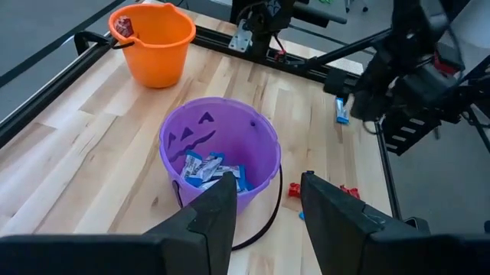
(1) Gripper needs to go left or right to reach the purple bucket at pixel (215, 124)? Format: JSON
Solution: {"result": "left"}
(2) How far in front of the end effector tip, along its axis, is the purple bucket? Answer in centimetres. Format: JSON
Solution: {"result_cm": 33}
